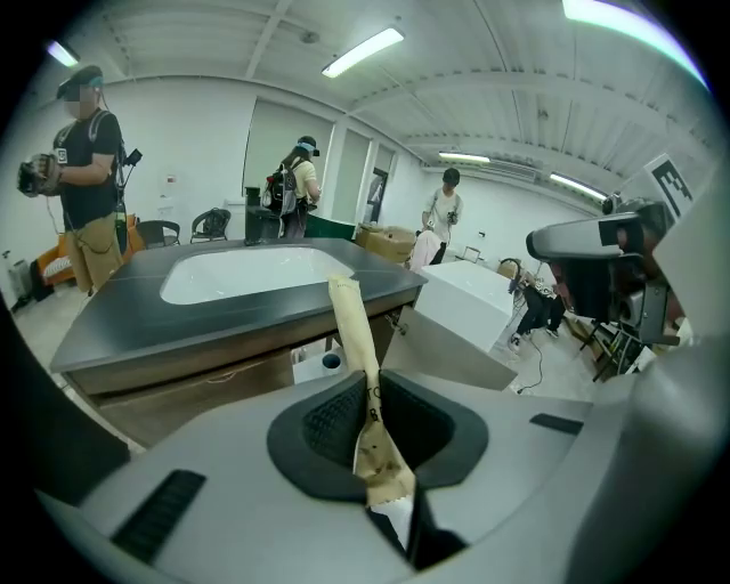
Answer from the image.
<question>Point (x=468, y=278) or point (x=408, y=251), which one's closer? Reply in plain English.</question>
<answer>Point (x=468, y=278) sits closer.</answer>
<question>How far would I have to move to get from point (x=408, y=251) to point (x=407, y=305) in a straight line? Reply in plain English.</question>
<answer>Around 3.18 m.</answer>
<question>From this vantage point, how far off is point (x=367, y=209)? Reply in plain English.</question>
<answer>Somewhere near 4.52 m.</answer>
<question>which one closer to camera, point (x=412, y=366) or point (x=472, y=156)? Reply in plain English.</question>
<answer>Point (x=412, y=366) is the nearer one.</answer>
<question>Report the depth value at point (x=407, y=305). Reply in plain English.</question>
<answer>It's roughly 0.53 m from the lens.</answer>
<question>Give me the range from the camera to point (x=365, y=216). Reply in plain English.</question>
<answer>I'd say 4.56 m.</answer>
